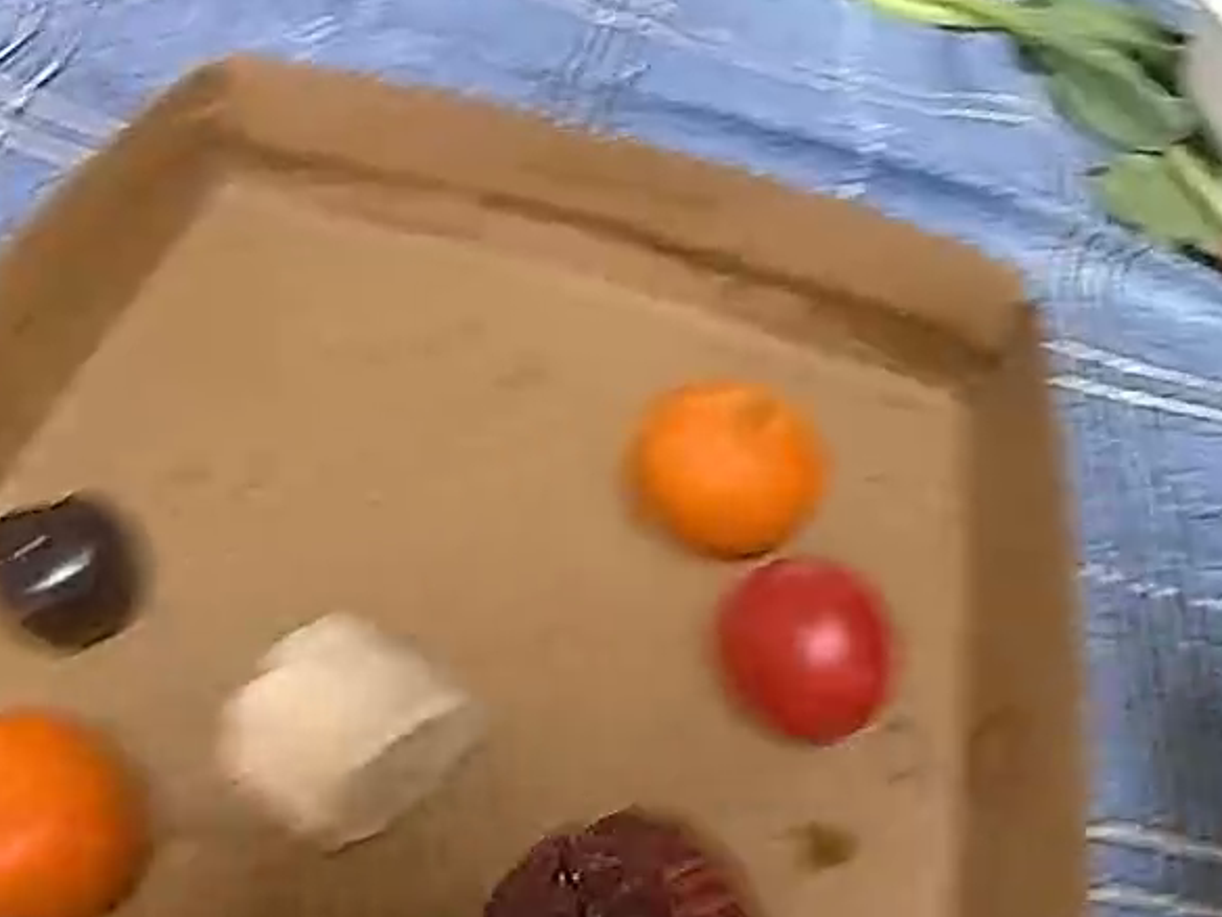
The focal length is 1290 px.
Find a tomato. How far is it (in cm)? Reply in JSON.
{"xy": [798, 631], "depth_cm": 21.6}
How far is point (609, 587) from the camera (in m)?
0.244
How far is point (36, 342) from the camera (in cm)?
23.7
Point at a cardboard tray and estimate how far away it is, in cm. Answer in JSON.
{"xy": [356, 338], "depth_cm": 27.5}
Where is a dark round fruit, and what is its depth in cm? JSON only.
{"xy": [65, 564], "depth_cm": 20.0}
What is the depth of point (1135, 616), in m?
0.274
